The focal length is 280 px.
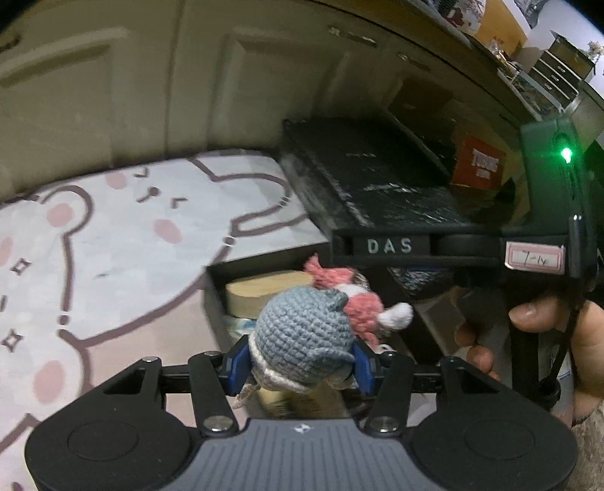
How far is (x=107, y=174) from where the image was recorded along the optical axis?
0.37 meters

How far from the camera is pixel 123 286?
27.7 cm

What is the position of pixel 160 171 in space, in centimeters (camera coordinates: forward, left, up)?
(39.8, 21.5, 14.4)

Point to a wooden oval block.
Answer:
(261, 298)

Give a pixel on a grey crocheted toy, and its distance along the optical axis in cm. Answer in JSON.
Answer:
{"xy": [302, 336], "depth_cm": 11.1}

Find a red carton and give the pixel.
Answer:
(478, 162)

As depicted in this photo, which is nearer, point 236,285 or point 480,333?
point 480,333

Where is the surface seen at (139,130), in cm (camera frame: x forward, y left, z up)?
(35.7, 24.2, 20.4)

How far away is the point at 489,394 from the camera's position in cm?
6.5

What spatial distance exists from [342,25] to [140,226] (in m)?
0.41

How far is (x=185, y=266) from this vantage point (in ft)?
1.04

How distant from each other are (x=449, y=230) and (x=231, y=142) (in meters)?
0.43

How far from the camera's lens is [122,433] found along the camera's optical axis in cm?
4.6

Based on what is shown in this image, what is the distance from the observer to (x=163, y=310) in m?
0.28

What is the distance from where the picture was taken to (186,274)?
31.0 cm

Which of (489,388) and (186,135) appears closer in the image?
(489,388)

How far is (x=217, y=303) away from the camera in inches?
9.63

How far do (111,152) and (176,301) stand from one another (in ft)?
0.92

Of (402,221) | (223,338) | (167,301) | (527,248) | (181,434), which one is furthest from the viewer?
(402,221)

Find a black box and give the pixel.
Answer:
[215, 291]

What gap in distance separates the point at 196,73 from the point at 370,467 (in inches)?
17.74
